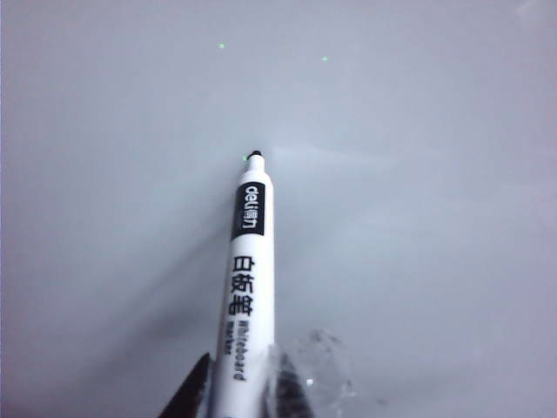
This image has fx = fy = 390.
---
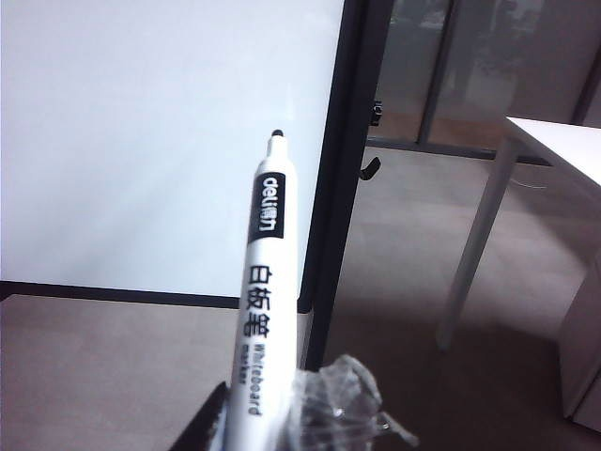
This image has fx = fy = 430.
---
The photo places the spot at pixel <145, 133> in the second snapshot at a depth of 0.385 m.
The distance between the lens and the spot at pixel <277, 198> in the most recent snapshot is 0.118 m.
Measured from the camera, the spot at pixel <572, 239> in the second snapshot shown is 2.309 m away.
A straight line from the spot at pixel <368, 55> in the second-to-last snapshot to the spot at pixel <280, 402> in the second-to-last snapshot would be 0.120 m long.
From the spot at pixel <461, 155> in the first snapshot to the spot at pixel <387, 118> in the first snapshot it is 0.030 m.
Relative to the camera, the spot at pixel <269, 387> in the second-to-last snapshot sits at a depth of 0.086 m.
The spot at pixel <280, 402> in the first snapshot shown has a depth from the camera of 0.082 m.
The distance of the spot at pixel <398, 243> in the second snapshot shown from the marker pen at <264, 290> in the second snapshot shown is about 1.991 m.
